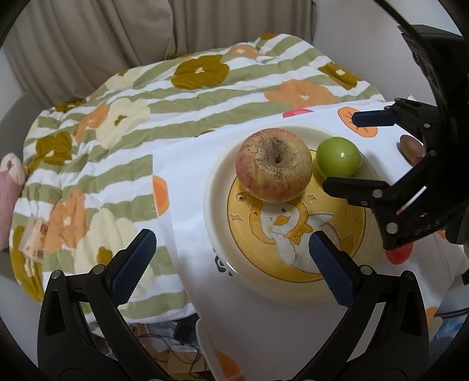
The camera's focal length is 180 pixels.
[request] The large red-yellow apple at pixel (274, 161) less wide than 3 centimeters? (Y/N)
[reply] N.
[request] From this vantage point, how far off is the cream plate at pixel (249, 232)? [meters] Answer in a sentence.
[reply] From where the picture was taken, the cream plate at pixel (249, 232) is about 0.169 meters away.
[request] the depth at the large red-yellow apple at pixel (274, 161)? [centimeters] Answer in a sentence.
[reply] Relative to the camera, the large red-yellow apple at pixel (274, 161) sits at a depth of 14.4 centimeters.
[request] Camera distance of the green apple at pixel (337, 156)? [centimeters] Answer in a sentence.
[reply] The green apple at pixel (337, 156) has a depth from the camera of 15.8 centimeters.
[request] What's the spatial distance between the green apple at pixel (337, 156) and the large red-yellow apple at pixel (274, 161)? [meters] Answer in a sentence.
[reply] The 3D distance between the green apple at pixel (337, 156) and the large red-yellow apple at pixel (274, 161) comes to 0.073 meters.
